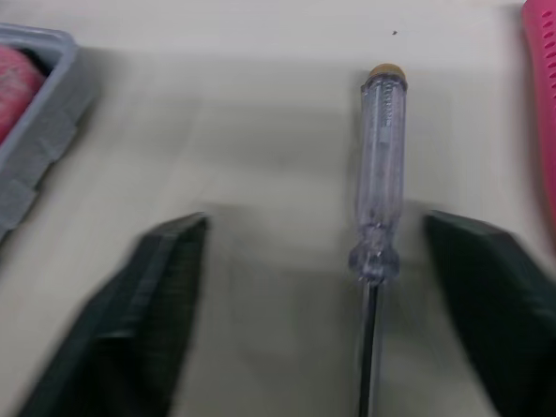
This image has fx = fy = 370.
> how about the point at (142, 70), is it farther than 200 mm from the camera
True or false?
False
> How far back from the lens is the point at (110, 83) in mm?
The point at (110, 83) sits about 139 mm away.
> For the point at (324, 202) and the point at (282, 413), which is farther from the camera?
It would be the point at (324, 202).
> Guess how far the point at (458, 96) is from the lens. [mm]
About 123 mm.
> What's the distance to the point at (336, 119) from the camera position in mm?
I'd say 123 mm.
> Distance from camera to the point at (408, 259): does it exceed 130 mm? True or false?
False
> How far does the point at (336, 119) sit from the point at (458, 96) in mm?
Looks like 43 mm.
